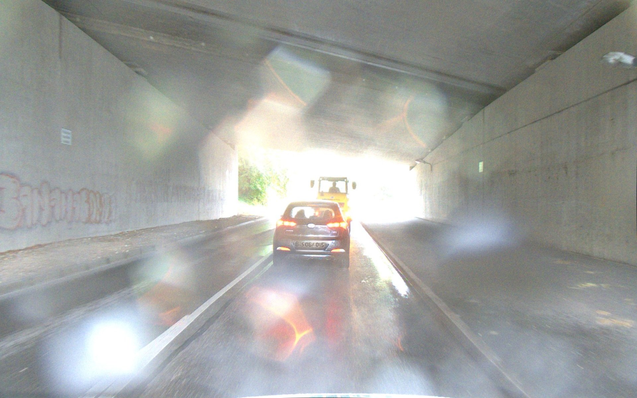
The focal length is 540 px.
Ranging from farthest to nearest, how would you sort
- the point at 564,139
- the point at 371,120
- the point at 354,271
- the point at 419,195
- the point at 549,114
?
the point at 419,195
the point at 371,120
the point at 549,114
the point at 564,139
the point at 354,271

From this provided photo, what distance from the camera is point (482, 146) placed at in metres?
23.9

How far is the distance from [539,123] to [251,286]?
1200 centimetres

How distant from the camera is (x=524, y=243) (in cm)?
1698

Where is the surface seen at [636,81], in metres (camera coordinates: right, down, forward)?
(6.79, -2.37, 11.62)

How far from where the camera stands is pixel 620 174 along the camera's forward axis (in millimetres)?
12199

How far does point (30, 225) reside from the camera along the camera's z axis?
1313 cm

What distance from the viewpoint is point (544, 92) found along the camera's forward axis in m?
16.8

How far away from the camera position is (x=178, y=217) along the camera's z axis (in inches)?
998

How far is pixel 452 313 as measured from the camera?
22.3 ft

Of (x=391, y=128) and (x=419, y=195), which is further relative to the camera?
(x=419, y=195)

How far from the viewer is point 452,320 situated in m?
6.46

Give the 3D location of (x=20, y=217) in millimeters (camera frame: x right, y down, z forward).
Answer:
(-7216, 481, 12749)

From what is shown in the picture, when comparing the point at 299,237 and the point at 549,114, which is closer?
the point at 299,237

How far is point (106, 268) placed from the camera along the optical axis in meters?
11.3

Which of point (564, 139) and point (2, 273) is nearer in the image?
point (2, 273)

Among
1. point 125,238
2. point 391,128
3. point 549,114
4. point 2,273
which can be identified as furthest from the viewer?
point 391,128

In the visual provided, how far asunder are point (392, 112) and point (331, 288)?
1904 centimetres

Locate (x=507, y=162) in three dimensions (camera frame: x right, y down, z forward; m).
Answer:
(7.00, -1.22, 20.44)

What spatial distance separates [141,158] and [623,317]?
17.9 meters

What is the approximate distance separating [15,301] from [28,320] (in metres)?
1.57

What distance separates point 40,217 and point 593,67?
14.5m

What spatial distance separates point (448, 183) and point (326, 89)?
450 inches
